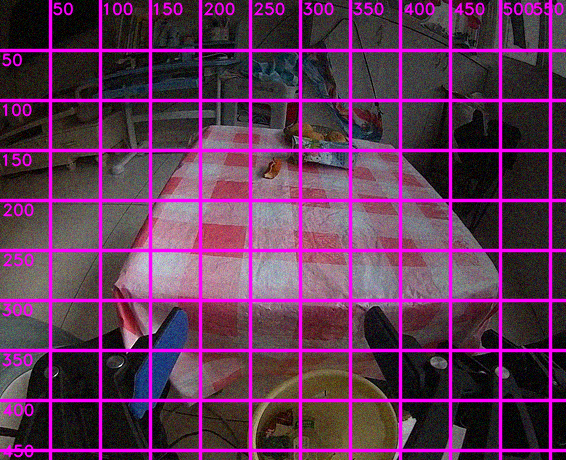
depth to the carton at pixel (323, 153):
44.0cm
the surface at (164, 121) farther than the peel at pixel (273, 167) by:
104.0cm
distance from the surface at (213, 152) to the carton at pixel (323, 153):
20.7cm
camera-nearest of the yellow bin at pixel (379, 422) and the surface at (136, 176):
the yellow bin at pixel (379, 422)
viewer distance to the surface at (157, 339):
8.1cm
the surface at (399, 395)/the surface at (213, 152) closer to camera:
the surface at (399, 395)
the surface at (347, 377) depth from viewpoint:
32.4cm
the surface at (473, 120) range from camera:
93.1cm
